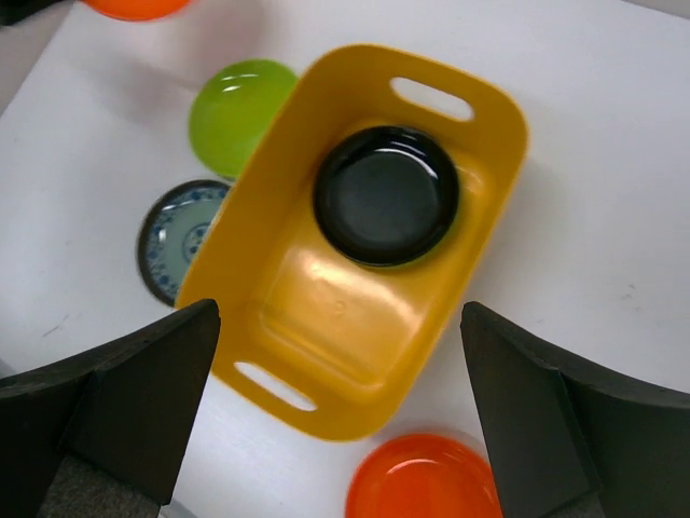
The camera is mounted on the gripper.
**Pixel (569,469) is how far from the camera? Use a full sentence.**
Relative to the camera, pixel (569,469) sits at a depth of 2.9 inches.

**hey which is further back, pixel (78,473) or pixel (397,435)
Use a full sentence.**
Out of pixel (78,473) and pixel (397,435), the one further from the camera is pixel (397,435).

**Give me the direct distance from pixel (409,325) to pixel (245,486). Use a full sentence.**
From pixel (409,325) to pixel (245,486) it is 9.2 inches.

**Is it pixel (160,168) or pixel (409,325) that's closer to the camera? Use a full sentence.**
Of pixel (160,168) and pixel (409,325), the lower depth value goes to pixel (409,325).

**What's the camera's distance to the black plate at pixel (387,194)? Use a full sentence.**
The camera sees the black plate at pixel (387,194) at a depth of 17.2 inches.

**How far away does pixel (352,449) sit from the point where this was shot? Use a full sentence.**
Pixel (352,449) appears at a camera distance of 16.2 inches.

